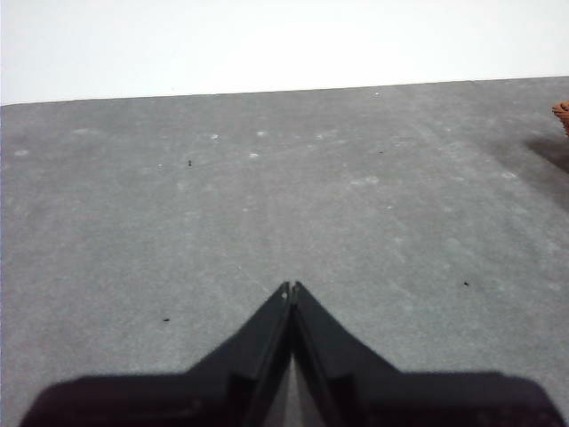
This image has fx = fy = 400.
foreground pick, point <307, 294> vs point <524, 329>: point <307, 294>
point <277, 368> z-depth (centimeters): 10
point <491, 310> or point <324, 49> farther away: point <324, 49>
point <57, 366> to point <307, 294> straight line (centimeters): 20
